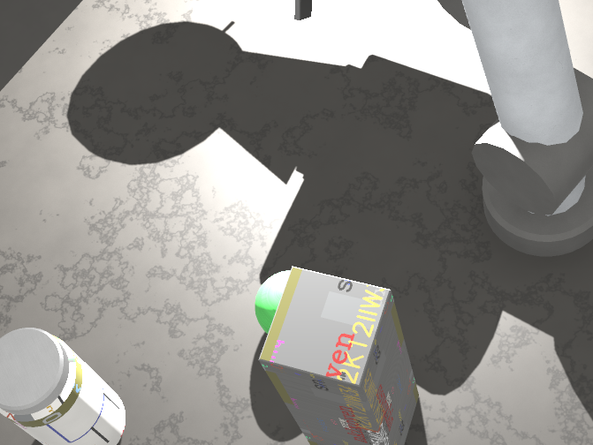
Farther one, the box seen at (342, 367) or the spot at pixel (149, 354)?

the spot at pixel (149, 354)

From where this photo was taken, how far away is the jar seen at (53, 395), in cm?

79 cm

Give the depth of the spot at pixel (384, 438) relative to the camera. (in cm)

78 cm

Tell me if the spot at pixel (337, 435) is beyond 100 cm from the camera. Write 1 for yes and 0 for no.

0

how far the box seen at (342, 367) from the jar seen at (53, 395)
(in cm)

23 cm

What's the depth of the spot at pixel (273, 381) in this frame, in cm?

73 cm

